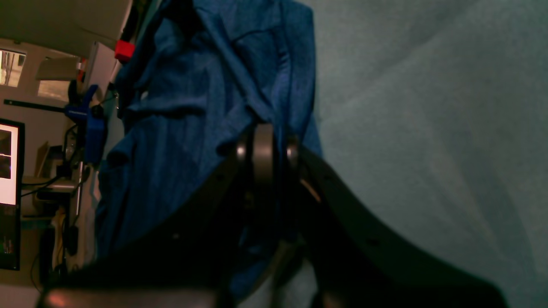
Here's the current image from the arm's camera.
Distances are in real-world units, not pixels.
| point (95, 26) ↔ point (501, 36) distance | 72.9cm |
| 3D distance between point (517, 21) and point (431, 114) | 4.3cm |
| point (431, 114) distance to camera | 10.3cm |
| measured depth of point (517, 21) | 8.6cm |
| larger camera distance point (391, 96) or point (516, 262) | point (391, 96) |
